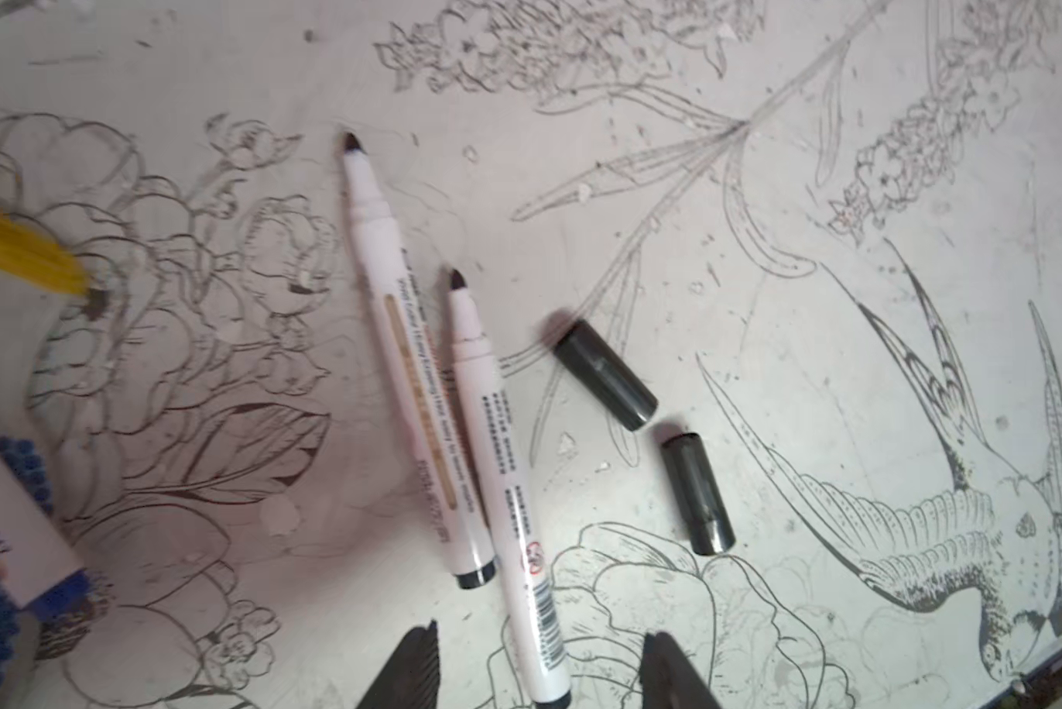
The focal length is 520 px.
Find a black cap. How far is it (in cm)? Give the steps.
Position in the image: (584, 352)
Edges: (565, 333), (649, 419)
Apparent size = √((649 - 565)² + (419 - 333)²) = 120 px
Actual size ≈ 3.5 cm
Depth = focal length × actual size / apparent size = 520 × 3.5 / 120 = 15.2 cm
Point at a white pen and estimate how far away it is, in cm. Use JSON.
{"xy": [501, 466], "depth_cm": 15.0}
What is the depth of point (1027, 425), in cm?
19.1
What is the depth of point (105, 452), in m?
0.147
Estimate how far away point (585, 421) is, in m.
0.167
